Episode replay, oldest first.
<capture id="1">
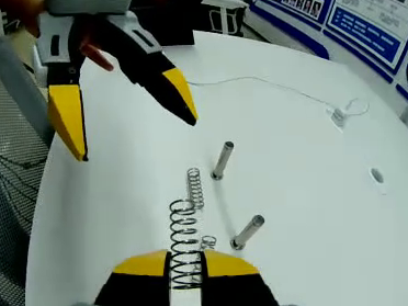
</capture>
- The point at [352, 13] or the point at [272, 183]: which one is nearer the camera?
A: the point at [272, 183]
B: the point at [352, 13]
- A
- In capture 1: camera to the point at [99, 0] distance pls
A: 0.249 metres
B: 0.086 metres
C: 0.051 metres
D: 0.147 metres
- D
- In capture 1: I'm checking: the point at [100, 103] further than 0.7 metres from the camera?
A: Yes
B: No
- B
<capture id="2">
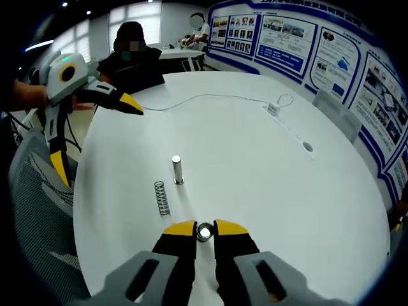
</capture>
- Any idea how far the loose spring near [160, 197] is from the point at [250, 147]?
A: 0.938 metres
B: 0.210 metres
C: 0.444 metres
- B
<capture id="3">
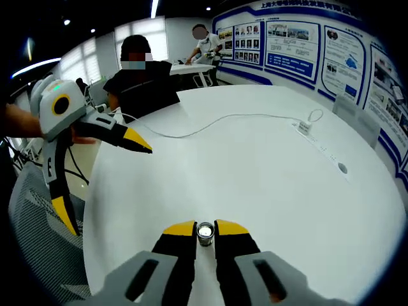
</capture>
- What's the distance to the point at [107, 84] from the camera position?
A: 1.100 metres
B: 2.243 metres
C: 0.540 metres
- C
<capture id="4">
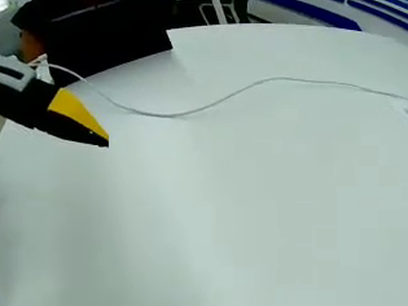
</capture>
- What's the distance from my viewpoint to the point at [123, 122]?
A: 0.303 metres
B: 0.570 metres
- A
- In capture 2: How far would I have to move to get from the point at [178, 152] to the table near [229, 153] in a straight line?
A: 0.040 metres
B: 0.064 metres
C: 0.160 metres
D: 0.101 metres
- D
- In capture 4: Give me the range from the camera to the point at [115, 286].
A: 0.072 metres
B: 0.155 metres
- B
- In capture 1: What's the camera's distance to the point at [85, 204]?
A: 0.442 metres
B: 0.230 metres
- B
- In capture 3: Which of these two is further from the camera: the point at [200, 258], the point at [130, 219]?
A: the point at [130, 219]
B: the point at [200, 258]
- A
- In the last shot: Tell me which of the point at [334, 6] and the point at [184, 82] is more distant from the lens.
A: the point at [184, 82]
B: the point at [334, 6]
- B
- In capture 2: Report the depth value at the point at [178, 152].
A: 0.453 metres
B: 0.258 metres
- B
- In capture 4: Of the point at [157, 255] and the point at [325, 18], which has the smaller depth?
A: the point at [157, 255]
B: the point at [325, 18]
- A
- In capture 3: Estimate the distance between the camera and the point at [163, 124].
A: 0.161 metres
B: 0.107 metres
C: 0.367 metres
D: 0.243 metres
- C
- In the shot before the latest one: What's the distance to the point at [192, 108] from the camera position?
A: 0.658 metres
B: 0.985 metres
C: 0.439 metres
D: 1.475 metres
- C
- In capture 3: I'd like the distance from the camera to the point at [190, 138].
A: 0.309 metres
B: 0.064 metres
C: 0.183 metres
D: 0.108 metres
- A
